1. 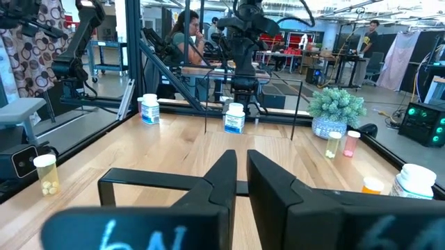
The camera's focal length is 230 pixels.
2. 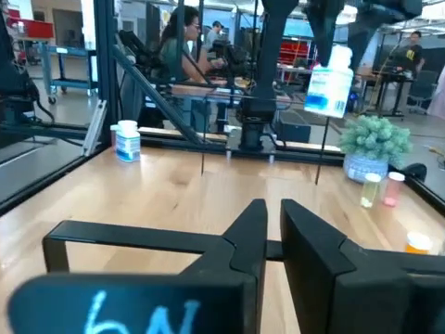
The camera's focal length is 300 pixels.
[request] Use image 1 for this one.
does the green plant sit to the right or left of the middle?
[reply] Right
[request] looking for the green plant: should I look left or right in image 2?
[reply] Right
